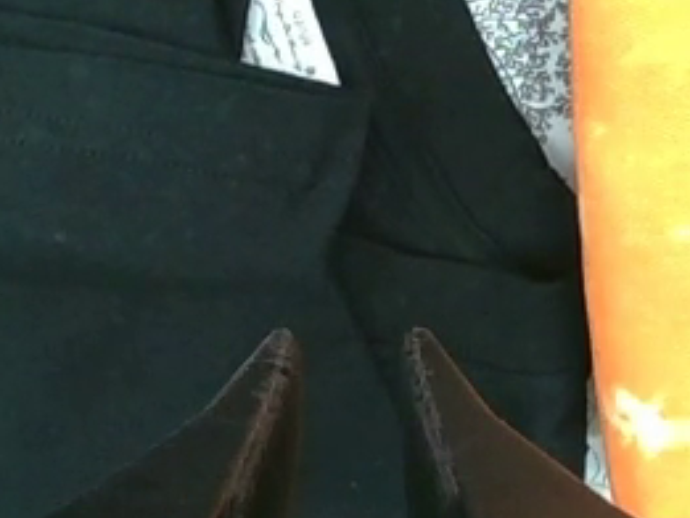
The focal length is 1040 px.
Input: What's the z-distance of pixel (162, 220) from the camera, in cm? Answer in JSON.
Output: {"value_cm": 21.8}
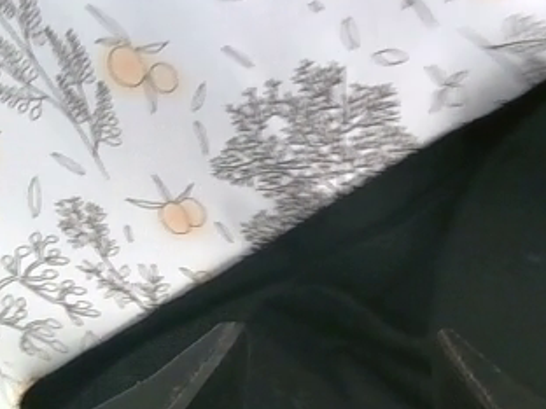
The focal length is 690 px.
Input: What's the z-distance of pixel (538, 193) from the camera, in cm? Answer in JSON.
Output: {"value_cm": 18.7}
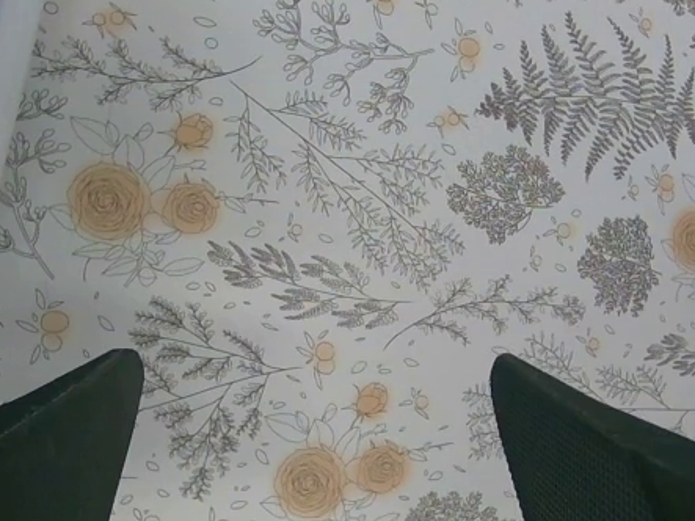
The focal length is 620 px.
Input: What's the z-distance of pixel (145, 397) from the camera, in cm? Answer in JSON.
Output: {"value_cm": 30.6}
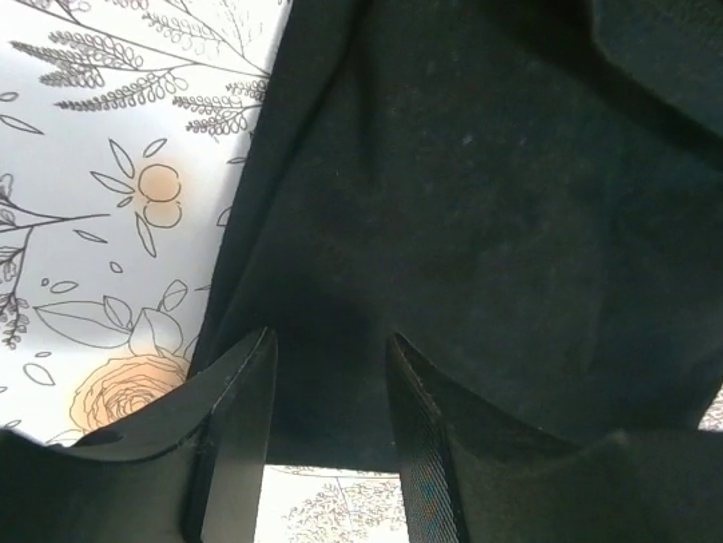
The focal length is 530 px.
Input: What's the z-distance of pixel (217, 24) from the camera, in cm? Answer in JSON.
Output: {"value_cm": 12.2}
